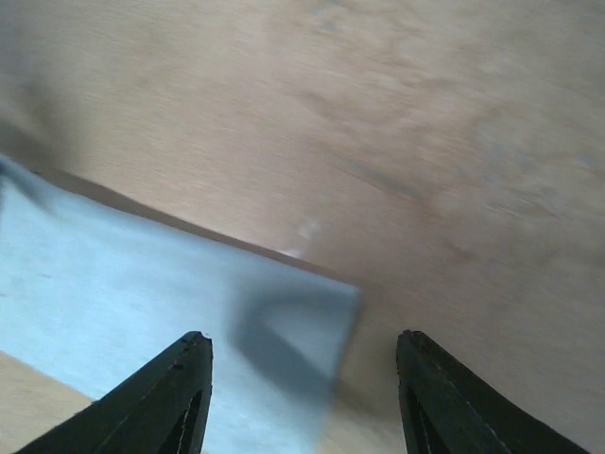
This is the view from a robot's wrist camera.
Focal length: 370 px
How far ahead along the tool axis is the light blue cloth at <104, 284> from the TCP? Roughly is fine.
3 cm
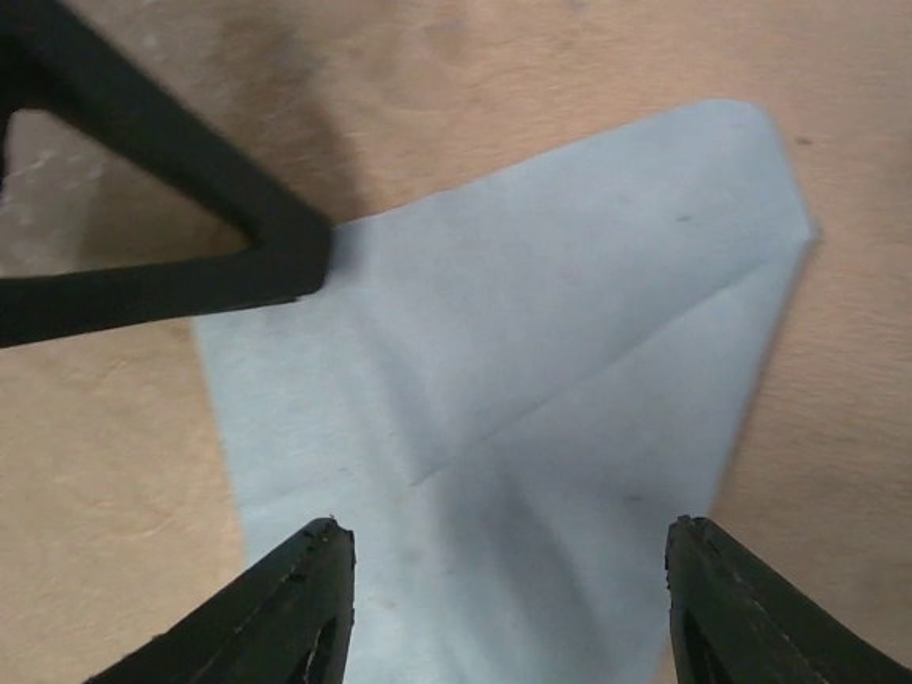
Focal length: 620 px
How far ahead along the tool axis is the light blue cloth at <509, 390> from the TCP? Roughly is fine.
4 cm
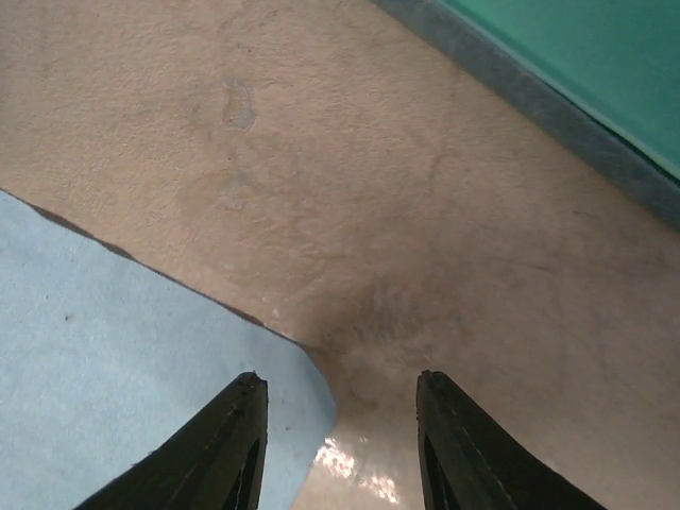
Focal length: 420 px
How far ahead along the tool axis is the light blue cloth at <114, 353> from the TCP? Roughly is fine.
2 cm
